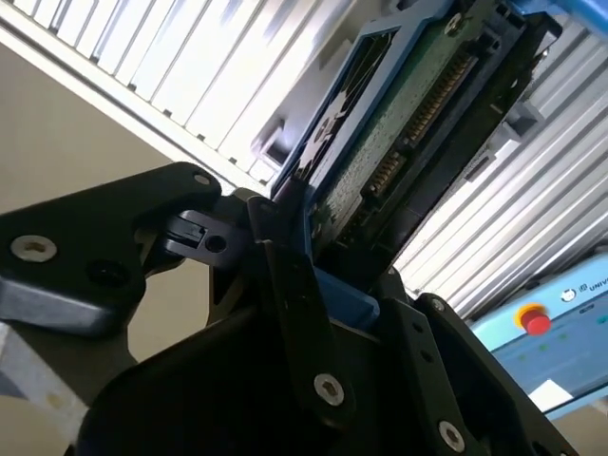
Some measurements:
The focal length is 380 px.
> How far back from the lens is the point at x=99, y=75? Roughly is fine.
around 37 cm
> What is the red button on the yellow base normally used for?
It is normally used to stop a machine in an emergency.
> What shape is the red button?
Round, like a short cylinder
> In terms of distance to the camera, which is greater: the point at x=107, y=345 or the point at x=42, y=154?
the point at x=42, y=154
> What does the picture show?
A black robot gripper holds a blue-framed electronic device with a connector, with ribbed white panels and a blue control box with a red button behind it.
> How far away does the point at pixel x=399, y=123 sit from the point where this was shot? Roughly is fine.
around 12 cm
